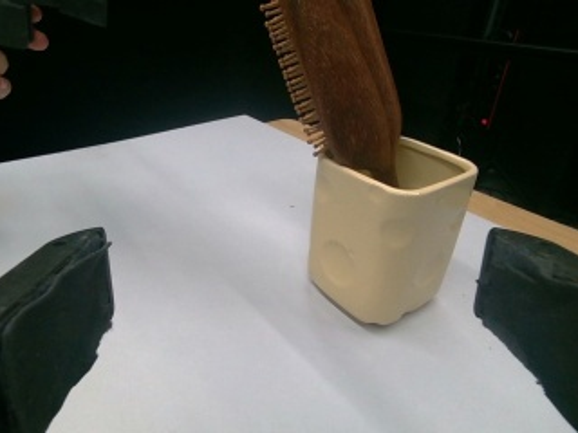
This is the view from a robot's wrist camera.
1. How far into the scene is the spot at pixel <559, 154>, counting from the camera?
It's roughly 149.4cm from the lens.
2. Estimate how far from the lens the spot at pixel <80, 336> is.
It's 7.3cm away.
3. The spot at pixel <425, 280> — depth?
Maybe 27.5cm.
